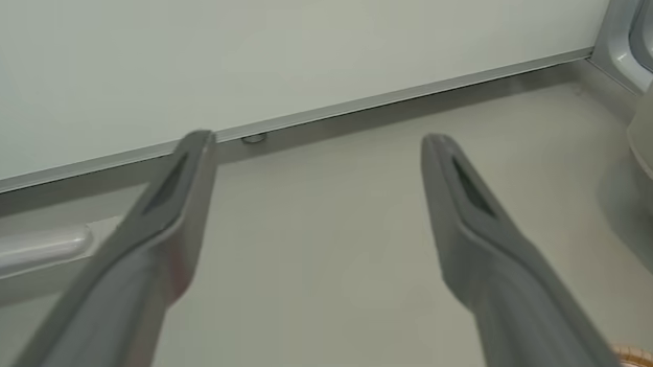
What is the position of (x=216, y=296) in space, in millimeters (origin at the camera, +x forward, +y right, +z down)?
(583, -122, 125)

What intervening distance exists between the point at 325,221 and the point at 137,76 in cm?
28.6

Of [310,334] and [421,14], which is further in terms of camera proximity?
[421,14]

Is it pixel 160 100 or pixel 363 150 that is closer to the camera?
pixel 160 100

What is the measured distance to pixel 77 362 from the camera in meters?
0.06

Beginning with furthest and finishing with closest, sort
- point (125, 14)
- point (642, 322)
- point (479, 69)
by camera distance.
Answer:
point (479, 69)
point (642, 322)
point (125, 14)

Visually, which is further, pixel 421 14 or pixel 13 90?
pixel 421 14

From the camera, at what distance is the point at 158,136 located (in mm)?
625

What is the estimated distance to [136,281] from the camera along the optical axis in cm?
7.4

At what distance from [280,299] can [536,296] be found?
1.725 ft

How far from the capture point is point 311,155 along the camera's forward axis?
2.404 ft

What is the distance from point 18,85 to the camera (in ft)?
1.69

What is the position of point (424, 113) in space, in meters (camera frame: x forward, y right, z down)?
(0.795, 0.153, -0.110)

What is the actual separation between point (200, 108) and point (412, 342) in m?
0.36

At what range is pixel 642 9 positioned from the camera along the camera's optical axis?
75.7cm

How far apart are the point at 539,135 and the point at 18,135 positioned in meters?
0.69

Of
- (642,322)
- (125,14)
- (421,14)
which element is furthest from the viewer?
(421,14)

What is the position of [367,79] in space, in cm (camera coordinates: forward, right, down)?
(67.7, 5.5, -13.9)

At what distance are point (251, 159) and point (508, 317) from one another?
66.9 centimetres

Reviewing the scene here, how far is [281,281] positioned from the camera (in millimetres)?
596

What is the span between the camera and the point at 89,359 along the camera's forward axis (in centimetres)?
6.4

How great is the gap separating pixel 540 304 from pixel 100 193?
695 millimetres

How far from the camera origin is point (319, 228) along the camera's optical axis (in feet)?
2.12
